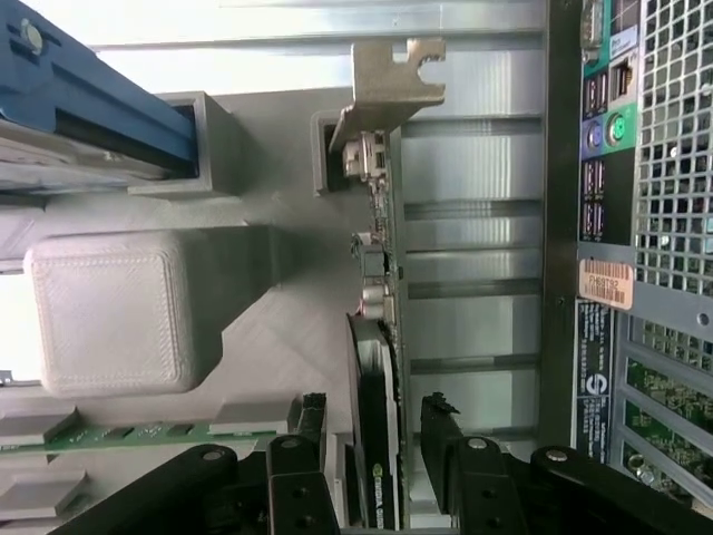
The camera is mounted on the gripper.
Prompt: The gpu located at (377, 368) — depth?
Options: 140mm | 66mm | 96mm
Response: 140mm

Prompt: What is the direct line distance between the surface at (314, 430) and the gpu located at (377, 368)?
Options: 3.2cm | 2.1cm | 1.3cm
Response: 3.2cm

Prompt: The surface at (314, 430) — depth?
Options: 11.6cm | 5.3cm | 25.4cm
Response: 11.6cm

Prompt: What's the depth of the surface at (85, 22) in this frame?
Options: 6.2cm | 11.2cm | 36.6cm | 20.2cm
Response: 20.2cm

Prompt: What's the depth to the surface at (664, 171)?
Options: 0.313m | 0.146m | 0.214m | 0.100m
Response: 0.146m

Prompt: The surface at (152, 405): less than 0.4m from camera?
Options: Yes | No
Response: Yes

